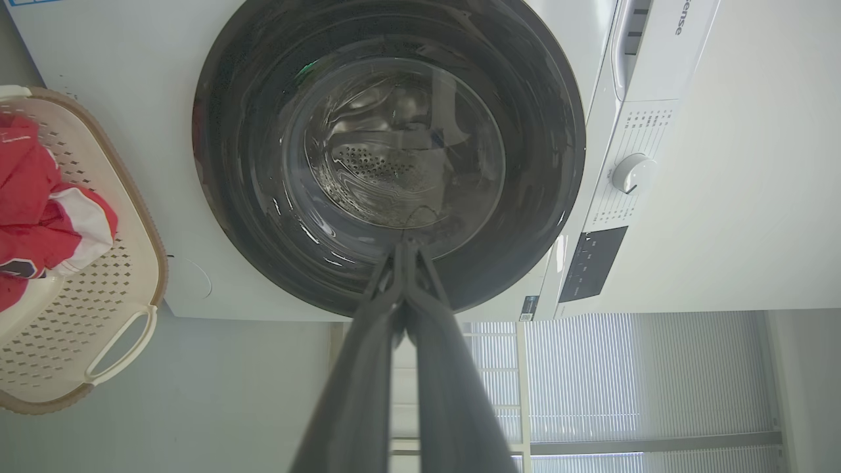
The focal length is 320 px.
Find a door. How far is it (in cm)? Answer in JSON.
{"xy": [255, 217], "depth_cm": 45.3}
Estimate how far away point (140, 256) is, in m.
0.449
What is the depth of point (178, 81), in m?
0.390
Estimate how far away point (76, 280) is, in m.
0.436
